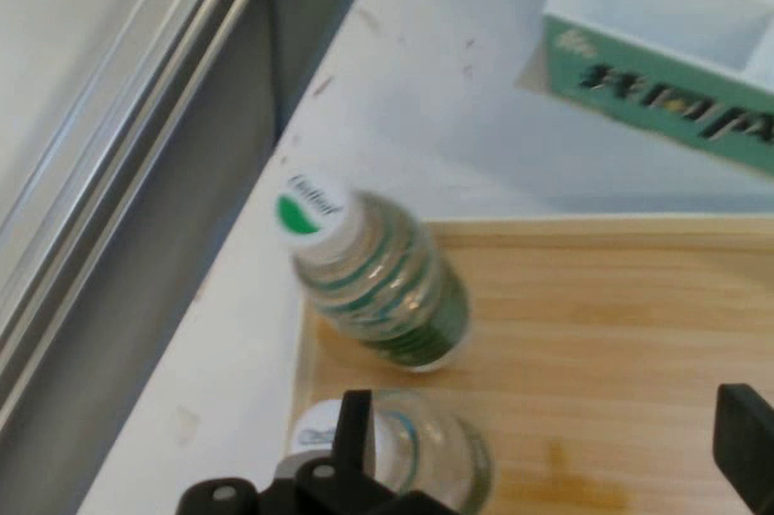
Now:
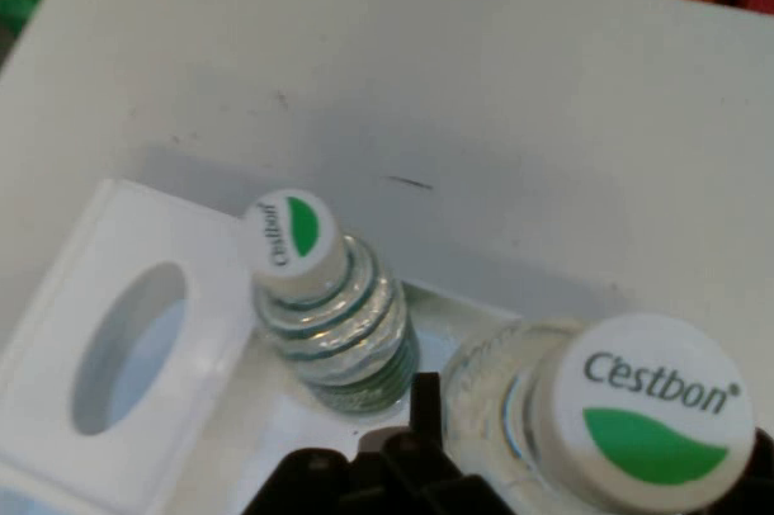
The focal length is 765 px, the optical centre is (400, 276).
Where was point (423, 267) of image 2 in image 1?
out of view
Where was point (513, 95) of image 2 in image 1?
out of view
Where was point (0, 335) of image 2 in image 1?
out of view
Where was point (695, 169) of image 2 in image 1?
out of view
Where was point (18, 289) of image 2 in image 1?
out of view
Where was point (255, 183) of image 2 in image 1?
out of view
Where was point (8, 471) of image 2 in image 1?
out of view
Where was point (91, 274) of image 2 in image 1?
out of view
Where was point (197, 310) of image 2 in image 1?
out of view
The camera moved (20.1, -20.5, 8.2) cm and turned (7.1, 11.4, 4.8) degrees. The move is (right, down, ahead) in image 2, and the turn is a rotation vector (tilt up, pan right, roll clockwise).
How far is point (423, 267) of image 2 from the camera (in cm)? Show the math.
Same point in image 1: out of view, so can't triangulate
Depth ≈ 44.6 cm
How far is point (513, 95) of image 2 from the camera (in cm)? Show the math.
Same point in image 1: out of view, so can't triangulate
Depth ≈ 48.1 cm
